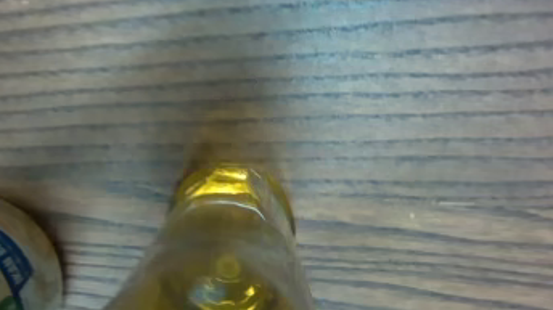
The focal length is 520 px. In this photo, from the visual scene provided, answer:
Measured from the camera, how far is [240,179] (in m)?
0.18

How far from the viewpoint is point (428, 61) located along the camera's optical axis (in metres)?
0.19

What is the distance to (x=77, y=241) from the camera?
0.19m

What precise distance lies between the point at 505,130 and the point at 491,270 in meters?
0.05

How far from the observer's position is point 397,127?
0.19m

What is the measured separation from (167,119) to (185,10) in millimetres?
38

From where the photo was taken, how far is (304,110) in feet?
0.61

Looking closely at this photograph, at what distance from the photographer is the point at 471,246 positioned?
0.20 metres

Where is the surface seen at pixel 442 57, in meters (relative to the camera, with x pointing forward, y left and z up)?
(0.187, -0.057, 0.034)

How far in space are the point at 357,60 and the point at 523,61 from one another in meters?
0.06

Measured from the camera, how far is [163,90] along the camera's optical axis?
0.601 ft

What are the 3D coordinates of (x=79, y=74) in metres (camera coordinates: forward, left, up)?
(0.181, 0.070, 0.029)

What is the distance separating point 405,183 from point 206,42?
0.09 metres

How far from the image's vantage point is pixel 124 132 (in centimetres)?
18.4

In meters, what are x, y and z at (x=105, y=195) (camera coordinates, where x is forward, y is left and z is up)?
(0.187, 0.063, -0.015)

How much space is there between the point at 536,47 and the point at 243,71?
0.332ft

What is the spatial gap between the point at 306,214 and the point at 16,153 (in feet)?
0.35

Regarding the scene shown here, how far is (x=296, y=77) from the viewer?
7.30 inches
